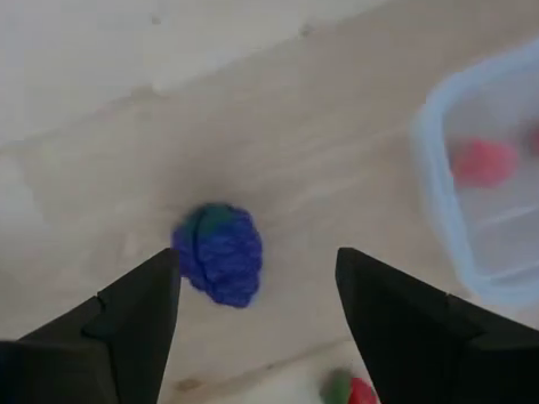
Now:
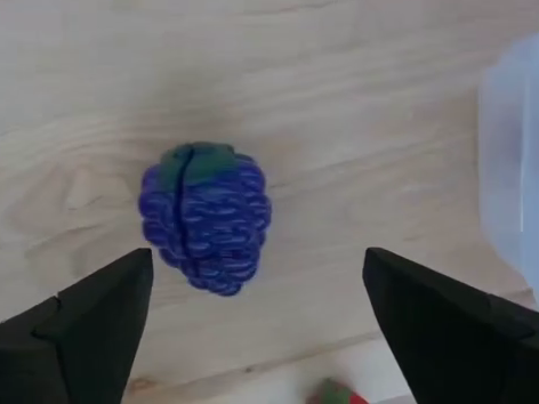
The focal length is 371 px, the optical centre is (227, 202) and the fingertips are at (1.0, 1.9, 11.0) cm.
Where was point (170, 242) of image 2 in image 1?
[195, 274]
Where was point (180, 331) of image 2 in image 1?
[212, 340]
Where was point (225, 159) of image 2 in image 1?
[224, 216]
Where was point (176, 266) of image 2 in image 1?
[201, 290]
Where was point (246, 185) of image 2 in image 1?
[240, 232]
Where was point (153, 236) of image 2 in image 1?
[181, 272]
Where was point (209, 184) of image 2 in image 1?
[215, 234]
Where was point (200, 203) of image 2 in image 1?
[210, 247]
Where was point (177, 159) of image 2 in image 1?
[193, 219]
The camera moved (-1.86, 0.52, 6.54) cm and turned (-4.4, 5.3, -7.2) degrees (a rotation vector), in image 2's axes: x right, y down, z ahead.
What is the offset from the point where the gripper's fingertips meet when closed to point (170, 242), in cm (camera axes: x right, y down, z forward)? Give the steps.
Same point in image 1: (195, 274)
Lens distortion: small
Corrected for the turn = (195, 274) rotated by (4.4, -5.3, 7.2) degrees = (154, 239)
Shift in x = 154 - 170 = -16 px
Pixels from centre = 154 - 227 = -73 px
Depth = (focal length * move right - pixels from centre * move ahead) / shift = (371 * (-1.86) - (-73) * 6.54) / (-16) = (-690.06 - (-477.42)) / (-16) = -212.64 / (-16) = 13.3 cm
Right of the camera = (x - centre x) * depth / focal length = (170 - 227) * 13.3 / 371 = -2.0 cm
Down from the camera = (y - centre y) * depth / focal length = (242 - 202) * 13.3 / 371 = 1.4 cm
From the fingertips = (right, down, depth) - fingertips = (-2.0, 1.4, 13.3) - (1.0, 1.9, 11.0) = (-3.0, -0.5, 2.3) cm
Is that point where the fingertips would close? no
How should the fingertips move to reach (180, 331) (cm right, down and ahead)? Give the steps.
Same point in image 1: (212, 340)
Lens distortion: small
Corrected for the turn = (212, 340) rotated by (4.4, -5.3, 7.2) degrees = (163, 305)
Shift in y = 305 - 331 = -26 px
Pixels from centre = 305 - 202 = 103 px
Depth = (focal length * move down - pixels from centre * move ahead) / shift = (371 * 0.52 - 103 * 6.54) / (-26) = (192.92 - 673.62) / (-26) = -480.7 / (-26) = 18.5 cm
Right of the camera = (x - centre x) * depth / focal length = (180 - 227) * 18.5 / 371 = -2.3 cm
Down from the camera = (y - centre y) * depth / focal length = (331 - 202) * 18.5 / 371 = 6.4 cm
From the fingertips = (right, down, depth) - fingertips = (-2.3, 6.4, 18.5) - (1.0, 1.9, 11.0) = (-3.3, 4.5, 7.5) cm
Is that point where the fingertips would close? no
